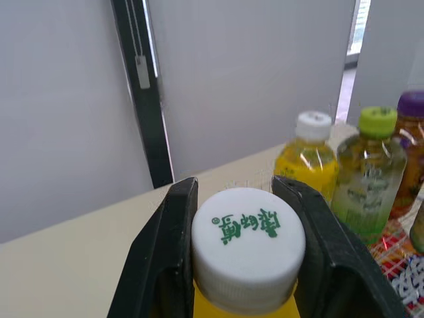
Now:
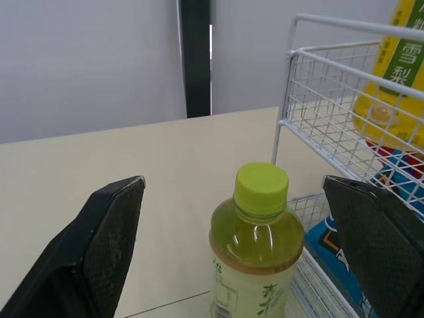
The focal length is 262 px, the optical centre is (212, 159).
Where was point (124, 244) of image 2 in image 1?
on the gripper
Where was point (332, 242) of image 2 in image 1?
hidden
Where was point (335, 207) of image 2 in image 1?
on the gripper
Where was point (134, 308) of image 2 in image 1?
out of view
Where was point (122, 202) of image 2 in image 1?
on the gripper
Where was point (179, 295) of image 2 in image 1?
out of view
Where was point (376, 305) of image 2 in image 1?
on the gripper
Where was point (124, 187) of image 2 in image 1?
on the gripper
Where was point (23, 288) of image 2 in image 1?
on the gripper
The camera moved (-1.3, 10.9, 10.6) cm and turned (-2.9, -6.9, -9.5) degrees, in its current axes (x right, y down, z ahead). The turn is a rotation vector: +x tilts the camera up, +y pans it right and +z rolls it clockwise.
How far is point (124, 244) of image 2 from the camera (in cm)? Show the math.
In image 1: it moves with the camera, so can't triangulate
Depth ≈ 7.9 cm
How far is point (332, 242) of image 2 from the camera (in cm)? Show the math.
In image 1: hidden, so can't triangulate
Depth ≈ 23.0 cm
